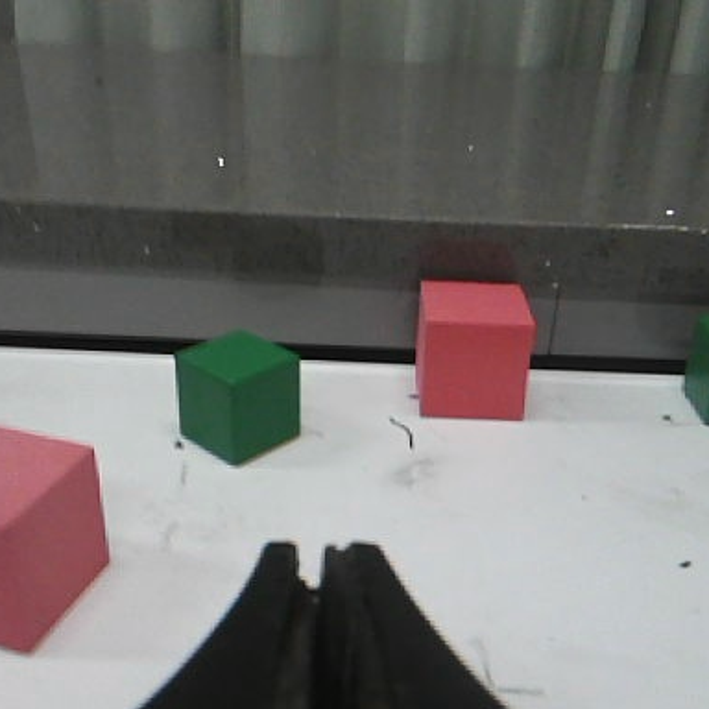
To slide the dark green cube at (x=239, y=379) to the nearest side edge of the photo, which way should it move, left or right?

Left.

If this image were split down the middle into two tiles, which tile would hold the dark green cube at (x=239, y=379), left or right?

Left.

